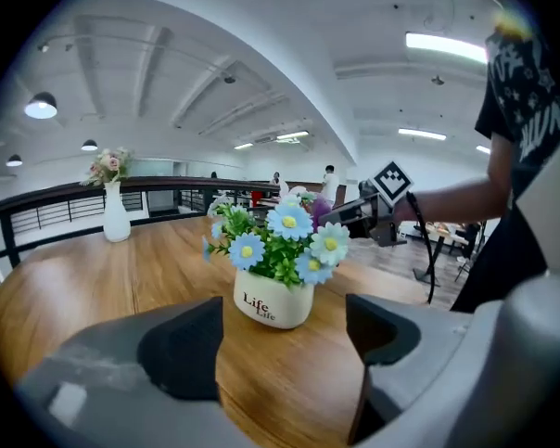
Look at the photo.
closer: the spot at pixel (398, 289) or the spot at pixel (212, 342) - The spot at pixel (212, 342)
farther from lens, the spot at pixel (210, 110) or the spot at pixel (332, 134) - The spot at pixel (210, 110)
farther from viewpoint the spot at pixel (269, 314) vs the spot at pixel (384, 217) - The spot at pixel (384, 217)
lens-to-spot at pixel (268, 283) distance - 0.157 m
